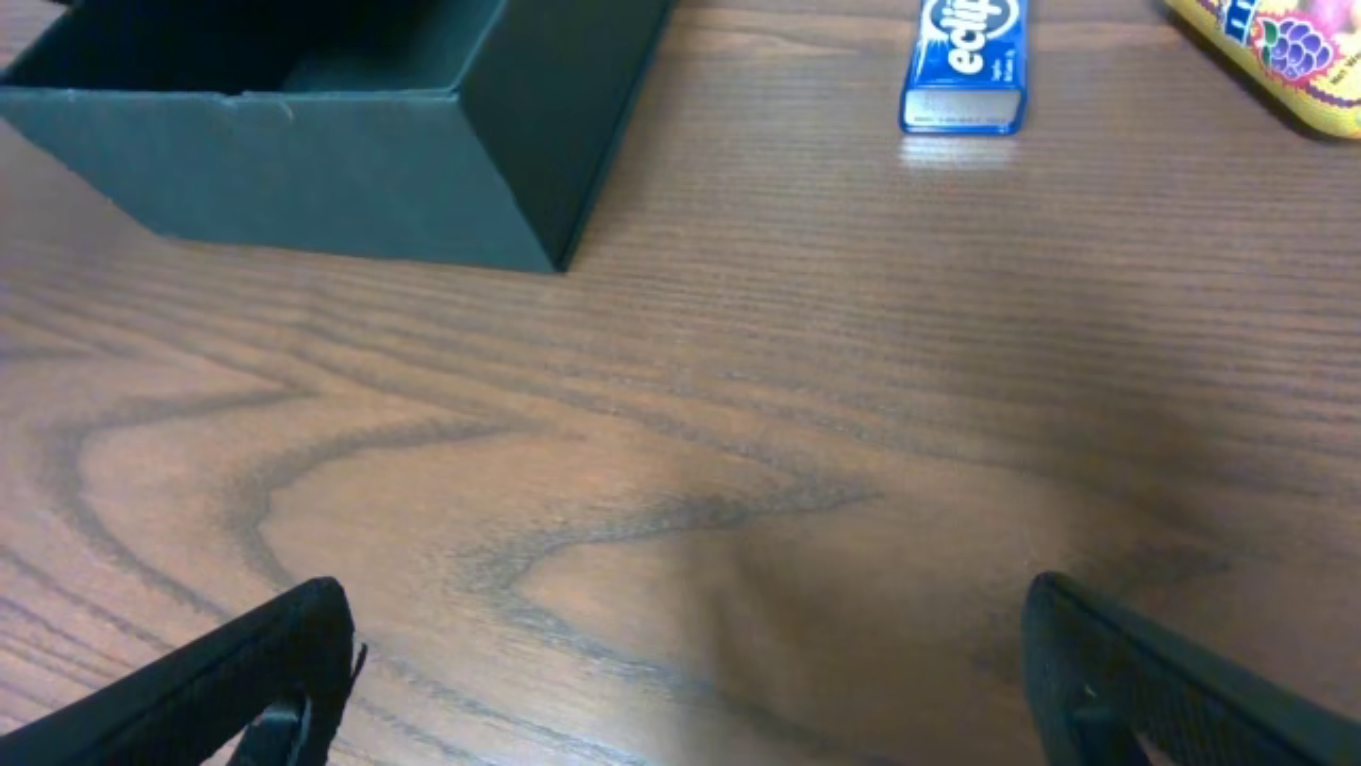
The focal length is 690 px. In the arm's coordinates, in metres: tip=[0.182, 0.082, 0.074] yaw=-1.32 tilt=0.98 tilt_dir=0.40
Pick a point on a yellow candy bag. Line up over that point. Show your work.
Yellow candy bag: pixel (1287, 39)
Spot straight below the gripper: (750, 702)
Error right in the picture ≈ 0.170 m
Error up in the picture ≈ 0.171 m
Picture right, in the arm's axes = (cos(yaw), sin(yaw)) = (cos(-1.32), sin(-1.32)) = (0.248, -0.969)
Picture up, in the arm's axes = (-sin(yaw), cos(yaw)) = (0.969, 0.248)
Move = error right * picture right + error up * picture up = 0.170 * (0.248, -0.969) + 0.171 * (0.969, 0.248) = (0.208, -0.122) m
New position = tip + move = (0.182, 0.082) + (0.208, -0.122) = (0.390, -0.040) m
Length of the move = sqrt(0.208^2 + (-0.122)^2) = 0.241 m
Already lined up (within 0.02 m)? 0.241 >= 0.02, so no
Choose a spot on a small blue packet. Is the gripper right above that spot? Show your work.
Small blue packet: pixel (966, 75)
Spot straight below the gripper: (750, 702)
Error right in the picture ≈ 0.083 m
Error up in the picture ≈ 0.182 m
Picture right, in the arm's axes = (cos(yaw), sin(yaw)) = (cos(-1.32), sin(-1.32)) = (0.248, -0.969)
Picture up, in the arm's axes = (-sin(yaw), cos(yaw)) = (0.969, 0.248)
Move = error right * picture right + error up * picture up = 0.083 * (0.248, -0.969) + 0.182 * (0.969, 0.248) = (0.197, -0.035) m
New position = tip + move = (0.182, 0.082) + (0.197, -0.035) = (0.379, 0.047) m
Length of the move = sqrt(0.197^2 + (-0.035)^2) = 0.200 m
Lined up (within 0.02 m)? 0.200 >= 0.02, so no
